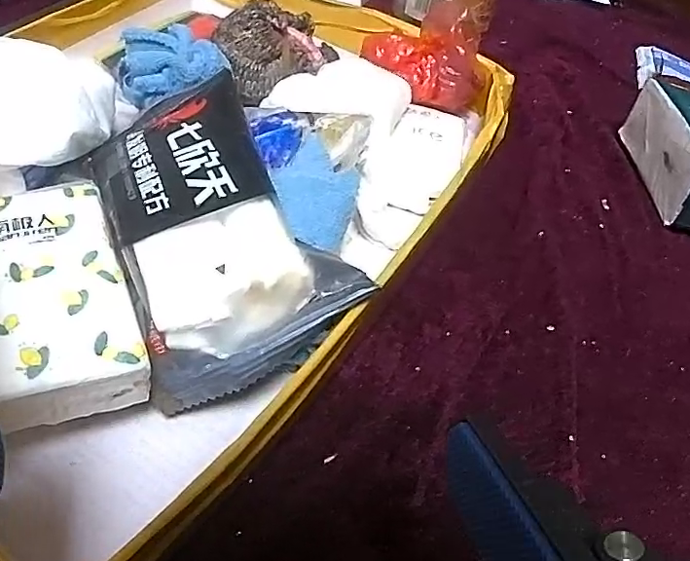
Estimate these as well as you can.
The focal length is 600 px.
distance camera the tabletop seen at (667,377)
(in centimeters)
roughly 23.3 centimetres
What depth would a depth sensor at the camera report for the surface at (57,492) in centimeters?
roughly 15.5 centimetres
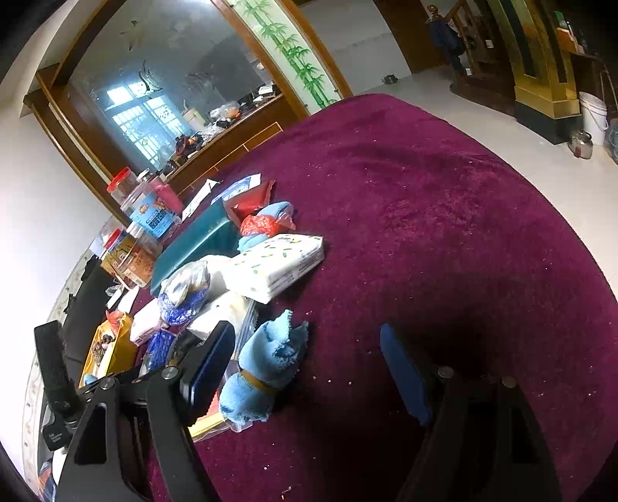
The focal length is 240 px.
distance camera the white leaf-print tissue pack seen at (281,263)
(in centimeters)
roughly 17.4 centimetres
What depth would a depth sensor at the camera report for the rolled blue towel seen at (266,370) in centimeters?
roughly 12.7 centimetres
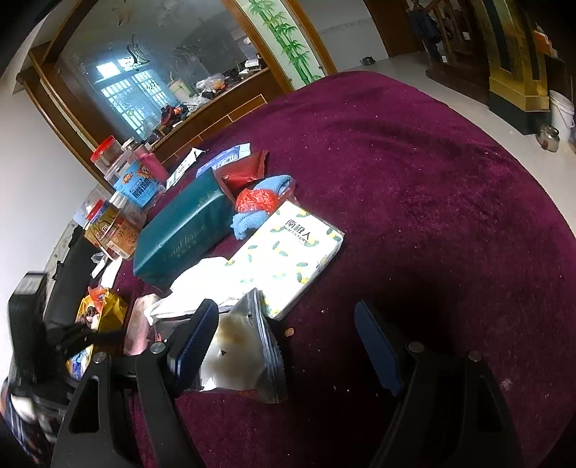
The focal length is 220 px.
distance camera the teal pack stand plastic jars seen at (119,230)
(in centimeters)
roughly 34.4 centimetres
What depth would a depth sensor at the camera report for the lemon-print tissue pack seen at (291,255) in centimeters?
roughly 13.9 centimetres
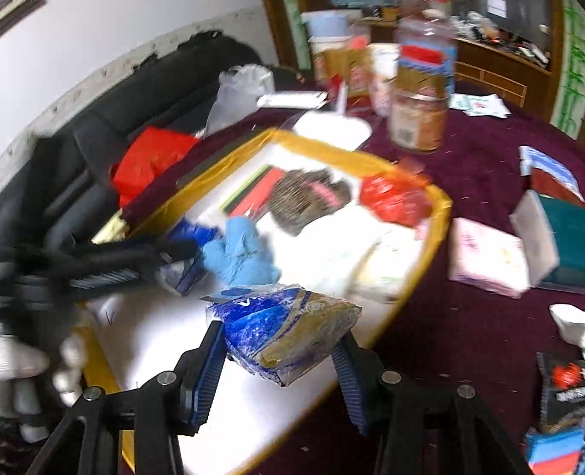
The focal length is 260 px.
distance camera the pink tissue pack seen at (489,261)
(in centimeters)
roughly 16.8 centimetres
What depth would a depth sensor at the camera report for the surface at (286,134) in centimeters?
roughly 29.5 centimetres
